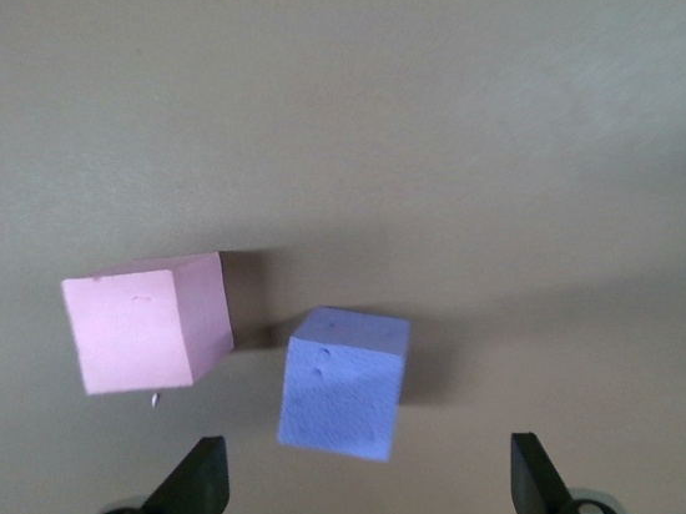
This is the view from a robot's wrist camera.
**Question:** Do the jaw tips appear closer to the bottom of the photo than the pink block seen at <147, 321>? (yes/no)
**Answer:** Yes.

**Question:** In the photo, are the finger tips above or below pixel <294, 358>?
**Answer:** Below.

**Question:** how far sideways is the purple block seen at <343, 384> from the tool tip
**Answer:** Left: 17 mm.

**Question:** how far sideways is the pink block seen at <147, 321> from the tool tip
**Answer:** Left: 117 mm.

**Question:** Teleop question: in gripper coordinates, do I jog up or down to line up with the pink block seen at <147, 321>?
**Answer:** Up.

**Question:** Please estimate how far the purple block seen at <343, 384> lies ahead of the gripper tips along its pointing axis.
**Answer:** 69 mm.

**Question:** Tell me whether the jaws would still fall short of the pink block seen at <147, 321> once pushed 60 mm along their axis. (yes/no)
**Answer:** Yes.

